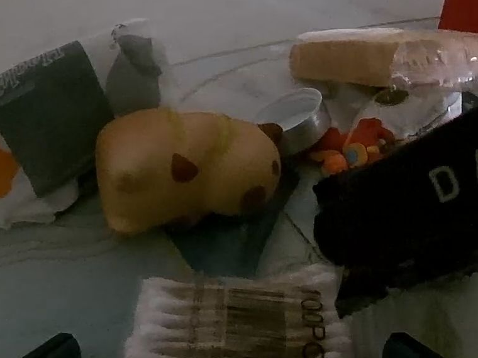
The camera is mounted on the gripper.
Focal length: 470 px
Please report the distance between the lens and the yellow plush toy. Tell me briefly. About 18.6 cm from the camera.
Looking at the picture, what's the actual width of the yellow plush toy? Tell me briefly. Just about 4.5 cm.
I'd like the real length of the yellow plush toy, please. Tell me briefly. I'd guess 7.7 cm.
